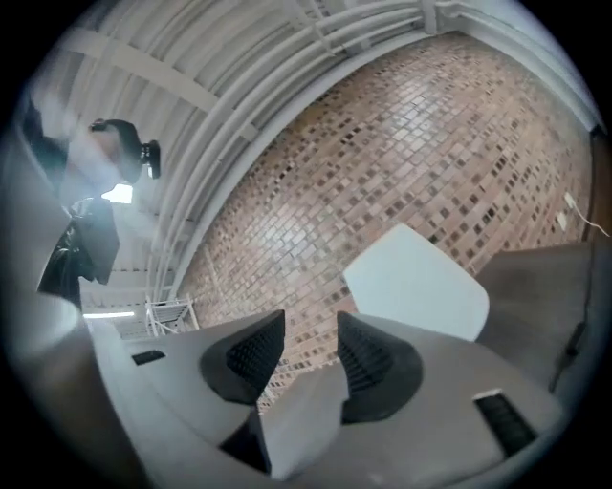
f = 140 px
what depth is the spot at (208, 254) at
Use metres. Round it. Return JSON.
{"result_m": 1.49}
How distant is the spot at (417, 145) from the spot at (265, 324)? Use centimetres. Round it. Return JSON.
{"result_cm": 105}
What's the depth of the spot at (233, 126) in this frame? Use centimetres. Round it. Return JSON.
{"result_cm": 100}
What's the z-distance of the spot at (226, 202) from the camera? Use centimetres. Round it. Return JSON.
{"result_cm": 140}
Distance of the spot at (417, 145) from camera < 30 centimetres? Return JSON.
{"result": false}
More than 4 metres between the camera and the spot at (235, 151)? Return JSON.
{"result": false}
